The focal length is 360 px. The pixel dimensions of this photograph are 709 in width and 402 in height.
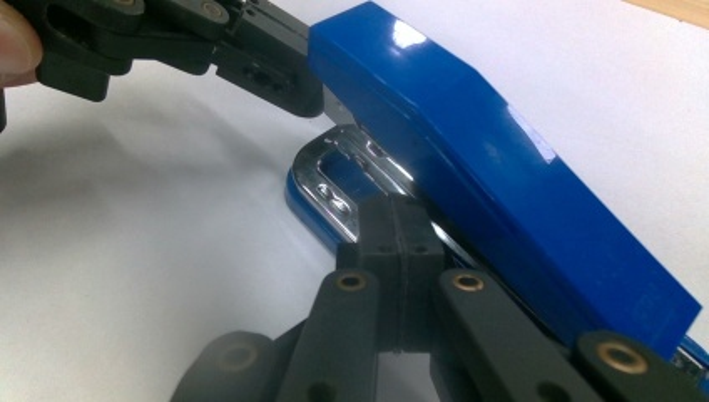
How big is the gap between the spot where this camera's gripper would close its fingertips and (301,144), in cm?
5.9

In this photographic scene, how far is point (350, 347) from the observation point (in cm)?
5.0

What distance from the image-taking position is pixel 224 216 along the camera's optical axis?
0.437 feet

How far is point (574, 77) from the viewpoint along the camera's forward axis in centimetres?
17.5

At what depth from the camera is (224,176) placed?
145mm

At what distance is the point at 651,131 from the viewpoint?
153mm

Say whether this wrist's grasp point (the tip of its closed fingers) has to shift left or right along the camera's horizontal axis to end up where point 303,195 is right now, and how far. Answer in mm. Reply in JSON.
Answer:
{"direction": "left", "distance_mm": 26}

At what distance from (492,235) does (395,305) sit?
0.088 ft

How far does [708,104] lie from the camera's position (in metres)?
0.162

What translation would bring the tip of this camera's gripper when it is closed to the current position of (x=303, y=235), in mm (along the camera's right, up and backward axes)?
(-27, -6, -16)

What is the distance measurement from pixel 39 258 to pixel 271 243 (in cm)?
8.1

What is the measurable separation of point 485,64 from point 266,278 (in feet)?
0.489

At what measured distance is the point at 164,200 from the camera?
13.9 cm

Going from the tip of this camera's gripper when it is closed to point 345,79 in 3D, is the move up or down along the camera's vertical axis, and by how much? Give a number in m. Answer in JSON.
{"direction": "up", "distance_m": 0.037}

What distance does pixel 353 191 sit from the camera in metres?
0.117

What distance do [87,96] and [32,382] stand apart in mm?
85

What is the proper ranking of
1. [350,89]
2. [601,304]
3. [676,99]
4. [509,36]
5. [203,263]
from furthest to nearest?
[509,36] → [676,99] → [203,263] → [350,89] → [601,304]

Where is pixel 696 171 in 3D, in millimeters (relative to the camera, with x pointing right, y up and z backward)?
(133, 11, -140)

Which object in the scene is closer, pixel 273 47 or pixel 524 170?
pixel 524 170

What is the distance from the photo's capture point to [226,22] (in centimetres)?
9.8

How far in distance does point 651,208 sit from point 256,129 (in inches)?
6.19

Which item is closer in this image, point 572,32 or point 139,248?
point 139,248

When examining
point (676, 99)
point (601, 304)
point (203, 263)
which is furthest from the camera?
point (676, 99)

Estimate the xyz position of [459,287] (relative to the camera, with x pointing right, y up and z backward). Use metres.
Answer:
(0.018, -0.015, -0.064)

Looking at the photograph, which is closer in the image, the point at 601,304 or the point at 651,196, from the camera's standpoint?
the point at 601,304

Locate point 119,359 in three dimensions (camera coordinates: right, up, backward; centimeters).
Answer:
(-6.9, -4.7, -10.6)

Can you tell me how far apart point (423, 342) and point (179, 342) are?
2.96 inches
